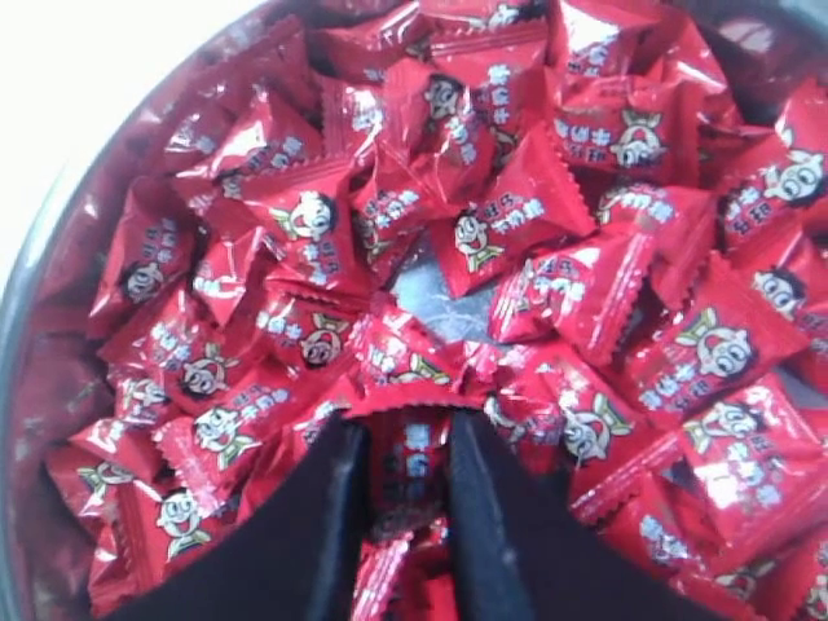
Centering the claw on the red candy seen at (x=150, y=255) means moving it seven centimetres to the left and two centimetres up.
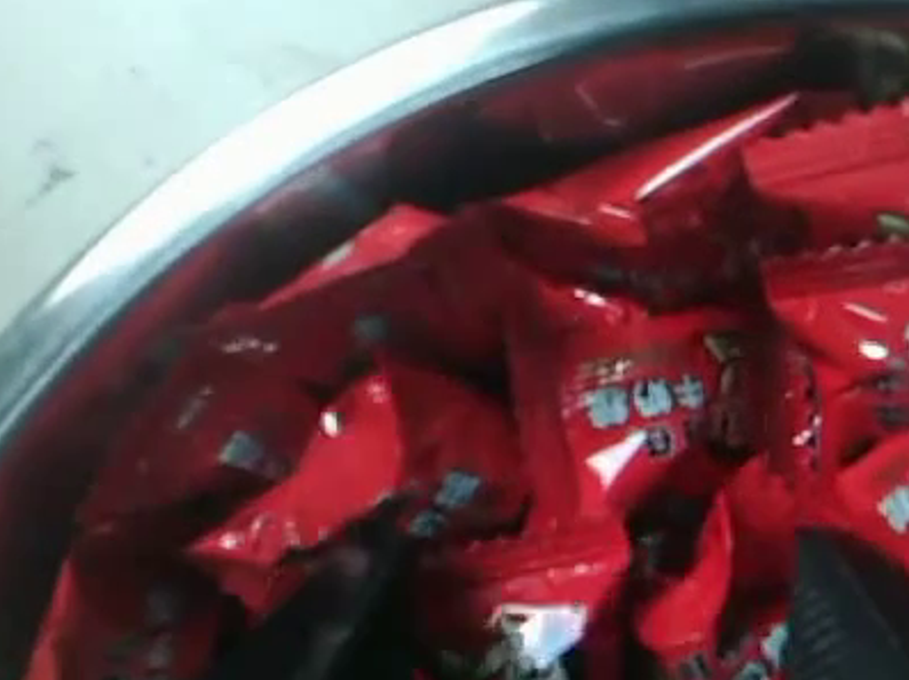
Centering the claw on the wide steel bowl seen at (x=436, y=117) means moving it two centimetres to the left and five centimetres up.
